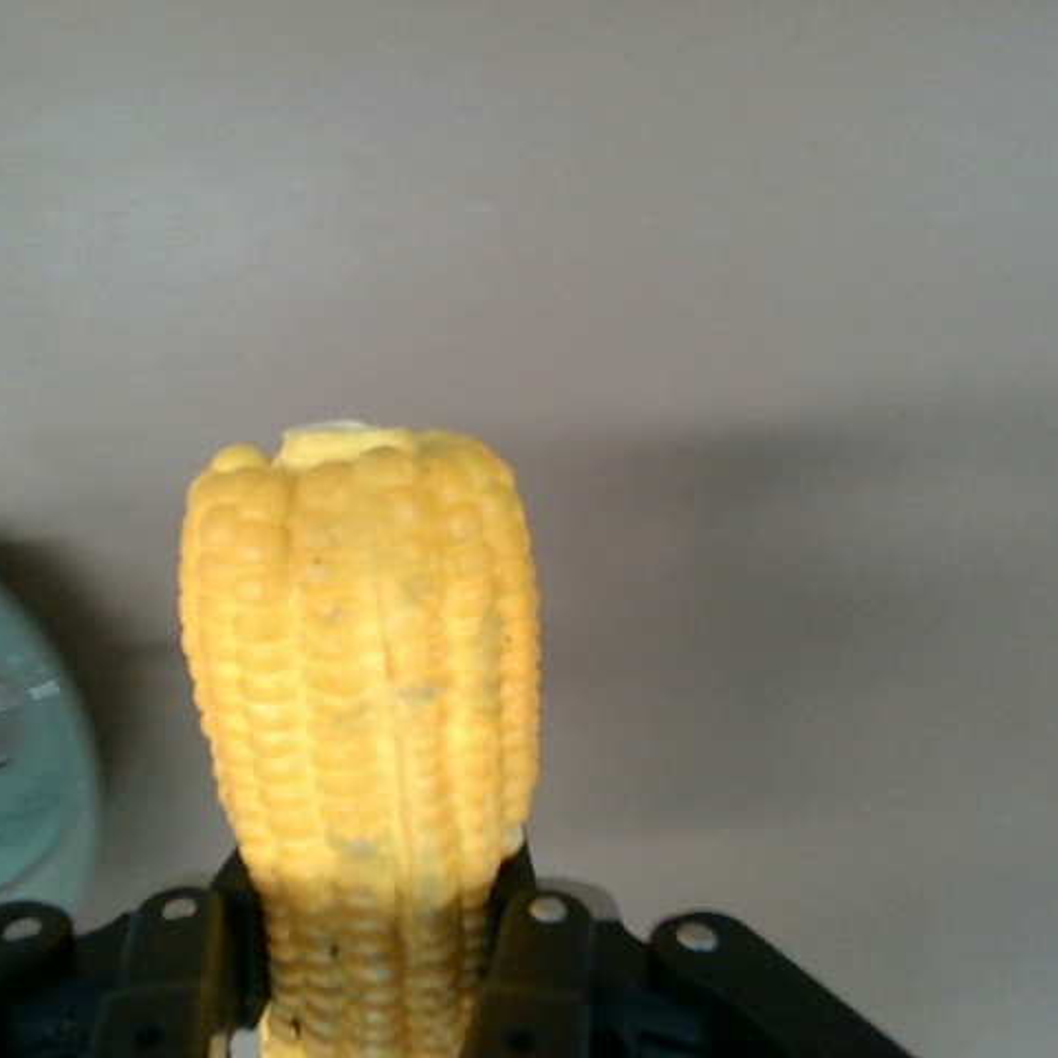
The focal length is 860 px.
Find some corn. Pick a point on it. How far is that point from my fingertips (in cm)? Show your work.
Where the fingertips would meet: pixel (396, 843), depth ≈ 16.4 cm
Corn: pixel (355, 574), depth ≈ 11.0 cm
Forward = object depth − fingertip depth = 11.0 − 16.4 = -5.4 cm
Right of the fingertips ≈ -0.2 cm
Down from the fingertips ≈ -5.4 cm
Total distance = √(forward² + right² + down²) = √((-5.4)² + (-0.2)² + (-5.4)²) = 7.6 cm
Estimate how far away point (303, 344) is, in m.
0.32
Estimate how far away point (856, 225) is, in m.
0.31
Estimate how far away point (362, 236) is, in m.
0.31
